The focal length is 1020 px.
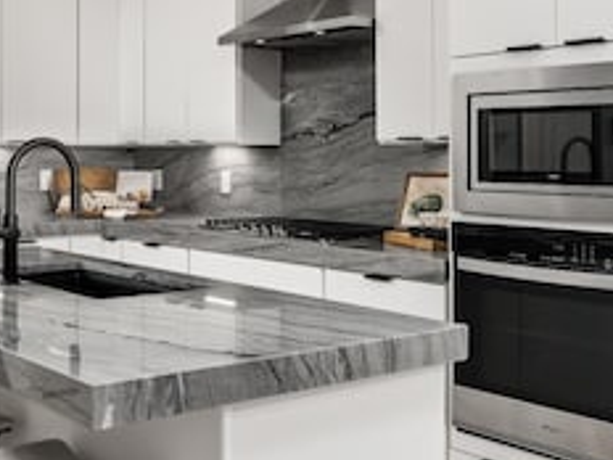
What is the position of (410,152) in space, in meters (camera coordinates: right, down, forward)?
(0.45, -0.35, 4.71)

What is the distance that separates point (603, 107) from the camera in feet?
10.7

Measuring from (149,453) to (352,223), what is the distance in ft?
10.1

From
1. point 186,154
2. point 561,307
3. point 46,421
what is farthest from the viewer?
point 186,154

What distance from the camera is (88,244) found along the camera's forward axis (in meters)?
5.31

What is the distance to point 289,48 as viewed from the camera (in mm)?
5324

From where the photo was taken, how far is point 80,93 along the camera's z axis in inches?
223

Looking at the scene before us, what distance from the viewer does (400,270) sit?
3.86m

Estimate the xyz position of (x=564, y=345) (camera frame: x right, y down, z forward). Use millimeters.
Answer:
(787, 363, 3360)

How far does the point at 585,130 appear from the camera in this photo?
3.30 metres

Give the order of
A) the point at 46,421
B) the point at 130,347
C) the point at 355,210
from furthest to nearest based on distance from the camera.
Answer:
the point at 355,210 → the point at 46,421 → the point at 130,347

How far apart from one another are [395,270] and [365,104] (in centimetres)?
129

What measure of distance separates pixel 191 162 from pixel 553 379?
3.10 metres

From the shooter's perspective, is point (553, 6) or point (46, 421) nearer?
point (46, 421)

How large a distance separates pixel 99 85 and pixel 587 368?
3.42 m

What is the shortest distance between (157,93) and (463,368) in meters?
2.68

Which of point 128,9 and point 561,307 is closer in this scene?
point 561,307

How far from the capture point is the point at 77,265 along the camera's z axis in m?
2.99

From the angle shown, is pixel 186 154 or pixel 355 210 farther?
pixel 186 154

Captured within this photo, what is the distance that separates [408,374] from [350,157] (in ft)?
9.88

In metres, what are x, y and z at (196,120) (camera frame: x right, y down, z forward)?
(-0.59, -0.58, 5.38)

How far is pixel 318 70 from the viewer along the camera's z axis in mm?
5203

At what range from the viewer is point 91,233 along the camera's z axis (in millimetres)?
5320
